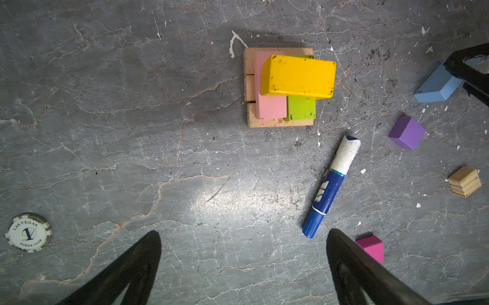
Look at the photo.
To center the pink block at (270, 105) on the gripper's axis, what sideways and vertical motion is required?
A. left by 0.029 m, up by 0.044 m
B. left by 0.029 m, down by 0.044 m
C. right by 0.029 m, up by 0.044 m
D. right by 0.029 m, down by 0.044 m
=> C.
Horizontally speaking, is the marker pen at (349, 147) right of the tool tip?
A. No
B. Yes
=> B.
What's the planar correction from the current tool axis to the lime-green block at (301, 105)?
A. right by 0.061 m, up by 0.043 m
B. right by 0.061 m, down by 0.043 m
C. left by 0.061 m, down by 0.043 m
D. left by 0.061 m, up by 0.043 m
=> A.
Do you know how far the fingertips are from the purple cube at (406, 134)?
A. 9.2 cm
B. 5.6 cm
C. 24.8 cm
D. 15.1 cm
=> C.
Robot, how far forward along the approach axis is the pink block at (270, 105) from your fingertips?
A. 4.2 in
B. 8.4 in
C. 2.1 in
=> A.
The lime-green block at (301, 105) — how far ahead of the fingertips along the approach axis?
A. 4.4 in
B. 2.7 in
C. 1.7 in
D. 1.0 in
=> A.
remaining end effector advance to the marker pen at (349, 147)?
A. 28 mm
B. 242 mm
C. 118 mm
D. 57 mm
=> C.
